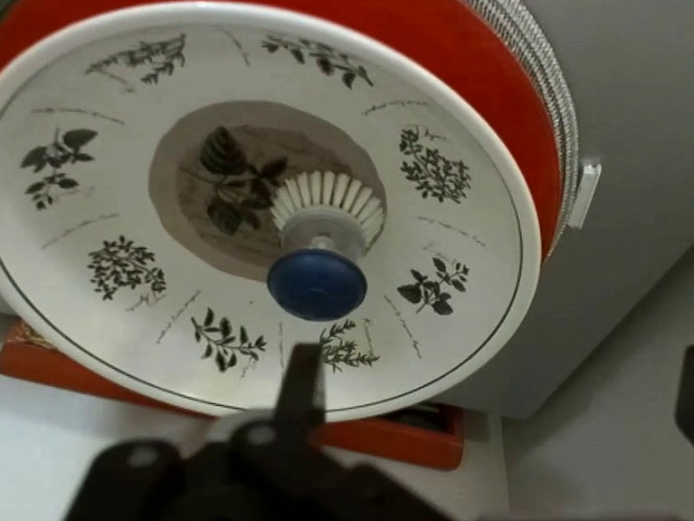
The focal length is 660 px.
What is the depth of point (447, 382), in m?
0.456
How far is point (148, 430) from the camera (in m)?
0.563
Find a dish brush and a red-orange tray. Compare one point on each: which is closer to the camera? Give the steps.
Dish brush: at (317, 284), depth ≈ 38.5 cm
Red-orange tray: at (396, 442), depth ≈ 61.8 cm
Comparison: 38.5 < 61.8
Closer: dish brush
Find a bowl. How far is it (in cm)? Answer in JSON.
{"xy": [17, 265], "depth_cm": 40.6}
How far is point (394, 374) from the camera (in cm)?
48.0
